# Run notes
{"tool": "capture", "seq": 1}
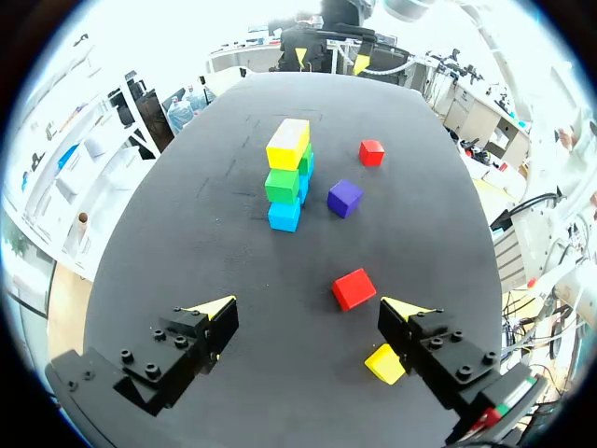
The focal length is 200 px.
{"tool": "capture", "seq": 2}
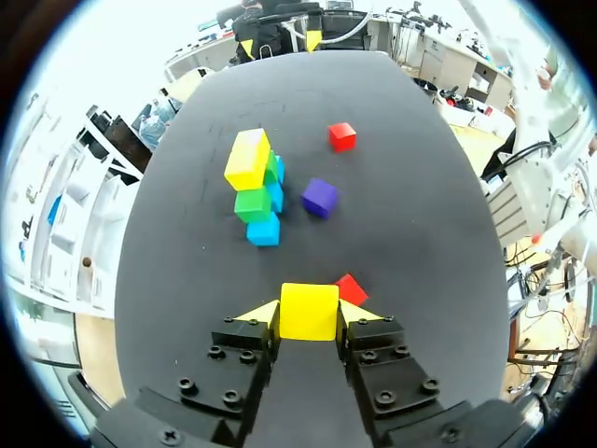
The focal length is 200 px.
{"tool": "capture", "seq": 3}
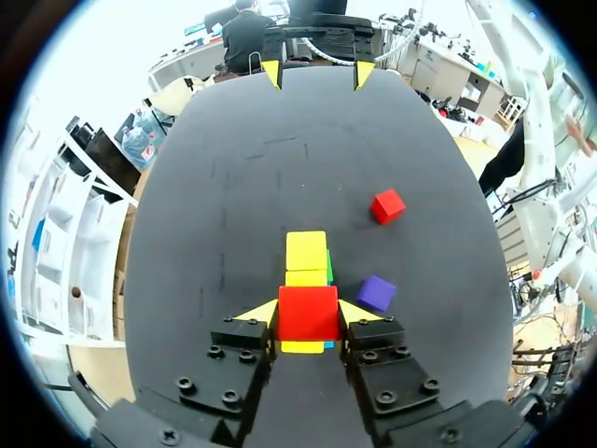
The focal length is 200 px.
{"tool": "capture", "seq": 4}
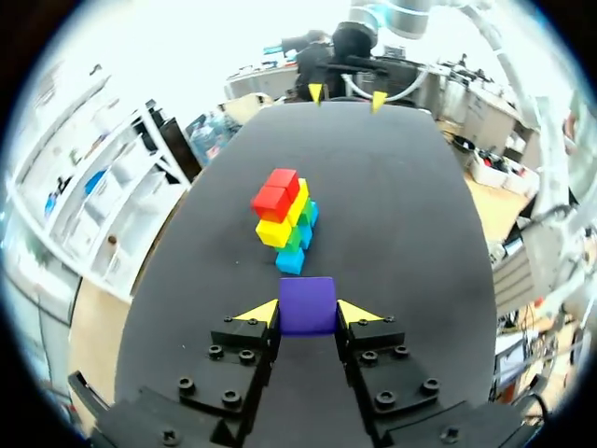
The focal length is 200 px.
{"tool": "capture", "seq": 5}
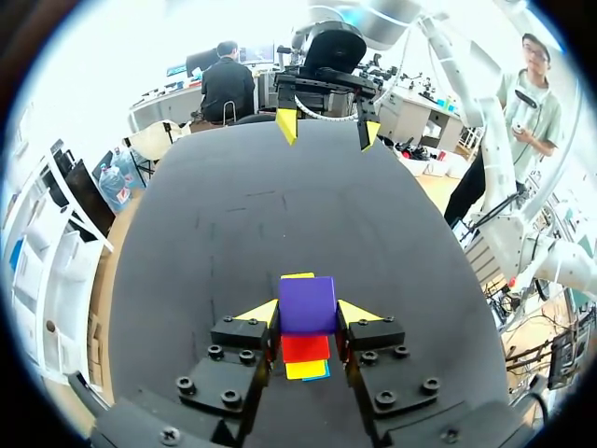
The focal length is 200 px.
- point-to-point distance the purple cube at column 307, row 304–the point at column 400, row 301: 0.218 metres
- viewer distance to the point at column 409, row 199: 0.393 metres
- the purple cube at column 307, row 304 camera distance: 0.097 metres
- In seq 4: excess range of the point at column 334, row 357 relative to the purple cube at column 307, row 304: 0.110 metres
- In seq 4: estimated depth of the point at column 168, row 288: 0.291 metres
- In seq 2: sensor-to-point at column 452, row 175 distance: 0.244 metres
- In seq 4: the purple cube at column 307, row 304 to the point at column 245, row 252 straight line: 0.242 metres
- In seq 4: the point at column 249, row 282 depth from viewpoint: 0.285 metres
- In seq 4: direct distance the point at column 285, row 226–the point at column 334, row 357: 0.178 metres
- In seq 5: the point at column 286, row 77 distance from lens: 0.188 metres
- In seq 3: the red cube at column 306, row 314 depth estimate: 0.099 metres
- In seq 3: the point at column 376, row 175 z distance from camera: 0.284 metres
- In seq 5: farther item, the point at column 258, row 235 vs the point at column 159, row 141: the point at column 159, row 141
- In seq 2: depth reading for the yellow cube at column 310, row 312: 0.103 metres
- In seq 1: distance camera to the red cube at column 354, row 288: 0.173 metres
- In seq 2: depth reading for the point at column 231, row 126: 0.338 metres
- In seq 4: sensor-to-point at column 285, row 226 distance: 0.236 metres
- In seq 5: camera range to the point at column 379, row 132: 1.862 metres
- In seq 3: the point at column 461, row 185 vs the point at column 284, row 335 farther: the point at column 461, row 185
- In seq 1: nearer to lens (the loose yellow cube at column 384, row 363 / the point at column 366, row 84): the loose yellow cube at column 384, row 363
